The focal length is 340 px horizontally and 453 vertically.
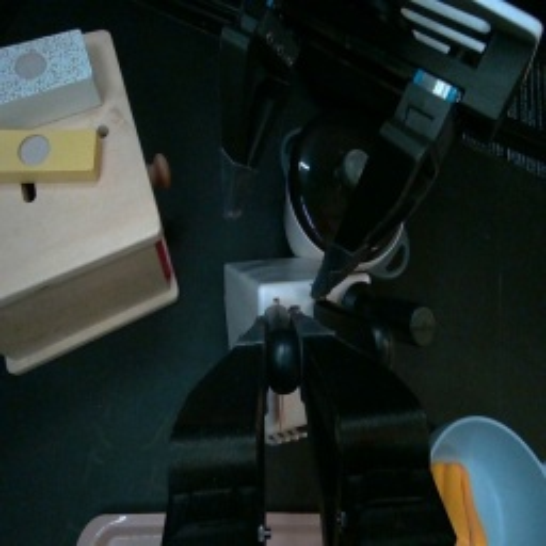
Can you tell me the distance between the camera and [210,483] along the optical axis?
7.1 centimetres

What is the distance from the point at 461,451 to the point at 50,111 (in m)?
0.397

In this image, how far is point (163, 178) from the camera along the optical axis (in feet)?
1.024

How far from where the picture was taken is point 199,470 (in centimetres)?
7.1

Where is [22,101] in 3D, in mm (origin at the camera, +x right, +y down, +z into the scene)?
(-165, -86, 217)

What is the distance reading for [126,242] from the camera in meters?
0.223

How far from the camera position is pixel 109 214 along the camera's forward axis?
0.742ft

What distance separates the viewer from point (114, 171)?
235mm

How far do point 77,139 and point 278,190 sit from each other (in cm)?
20.4

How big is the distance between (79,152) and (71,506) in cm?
21.1

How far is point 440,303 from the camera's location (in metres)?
0.363

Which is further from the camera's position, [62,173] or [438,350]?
[438,350]

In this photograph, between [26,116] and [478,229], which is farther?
[478,229]

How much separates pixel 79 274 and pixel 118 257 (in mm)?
25

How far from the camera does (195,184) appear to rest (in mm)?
365

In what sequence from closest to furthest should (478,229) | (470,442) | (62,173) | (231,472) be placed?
(231,472), (62,173), (470,442), (478,229)

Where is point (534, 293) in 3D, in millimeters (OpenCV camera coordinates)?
(300, 15, 381)

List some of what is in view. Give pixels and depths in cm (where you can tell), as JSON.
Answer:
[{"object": "wooden box", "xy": [75, 193], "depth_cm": 22.7}, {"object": "grey block", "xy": [257, 284]}]
